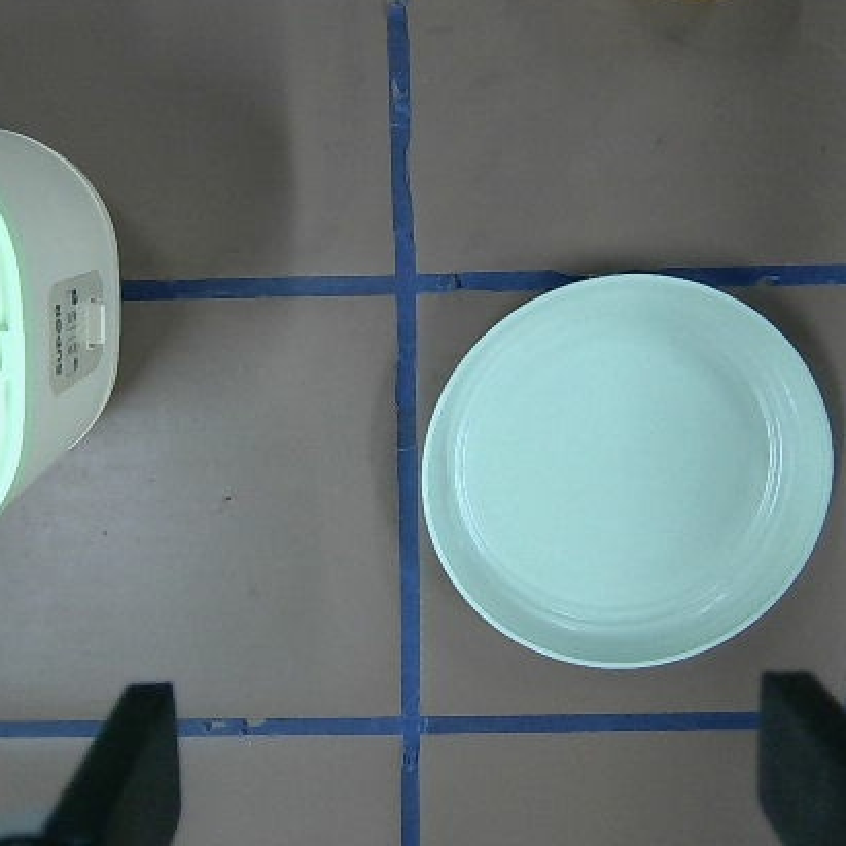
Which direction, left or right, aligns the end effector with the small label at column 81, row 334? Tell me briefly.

Left, as far as I can tell.

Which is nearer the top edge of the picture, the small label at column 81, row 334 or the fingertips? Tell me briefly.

The small label at column 81, row 334 is nearer the top of the picture than the fingertips.

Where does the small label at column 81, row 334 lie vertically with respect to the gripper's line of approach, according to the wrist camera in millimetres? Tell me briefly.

Around 45 mm up, I think.

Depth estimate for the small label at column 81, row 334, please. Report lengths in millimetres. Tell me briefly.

382 mm from the camera.

